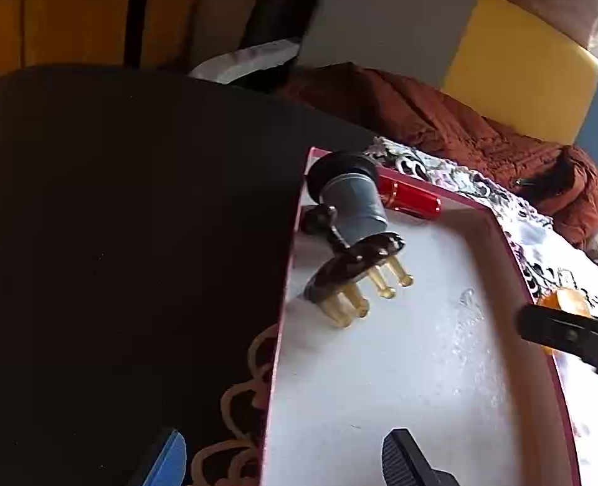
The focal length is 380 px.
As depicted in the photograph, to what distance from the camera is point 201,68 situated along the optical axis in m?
0.634

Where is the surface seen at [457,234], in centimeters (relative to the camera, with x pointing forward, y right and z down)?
(34.3, 14.9, -1.3)

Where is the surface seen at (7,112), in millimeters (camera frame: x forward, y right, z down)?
(378, -369, -199)

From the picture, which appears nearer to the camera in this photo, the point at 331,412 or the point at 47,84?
the point at 331,412

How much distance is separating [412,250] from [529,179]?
1.728ft

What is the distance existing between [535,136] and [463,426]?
91.6 centimetres

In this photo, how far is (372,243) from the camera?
0.642 ft

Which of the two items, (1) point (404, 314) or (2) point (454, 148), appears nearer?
(1) point (404, 314)

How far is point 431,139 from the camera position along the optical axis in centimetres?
63.9

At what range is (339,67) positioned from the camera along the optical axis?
0.834 meters

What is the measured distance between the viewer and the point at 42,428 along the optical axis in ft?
0.449

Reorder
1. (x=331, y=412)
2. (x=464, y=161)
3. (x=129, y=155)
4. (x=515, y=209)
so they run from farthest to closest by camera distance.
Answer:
1. (x=464, y=161)
2. (x=515, y=209)
3. (x=129, y=155)
4. (x=331, y=412)

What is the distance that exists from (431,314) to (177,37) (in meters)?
1.294

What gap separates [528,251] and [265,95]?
0.391 meters

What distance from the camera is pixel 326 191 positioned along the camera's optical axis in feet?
0.905

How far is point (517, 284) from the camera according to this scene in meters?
0.276

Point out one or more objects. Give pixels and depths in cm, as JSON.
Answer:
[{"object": "dark round table", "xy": [42, 271], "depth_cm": 20.7}]

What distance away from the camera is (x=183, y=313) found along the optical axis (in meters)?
0.209
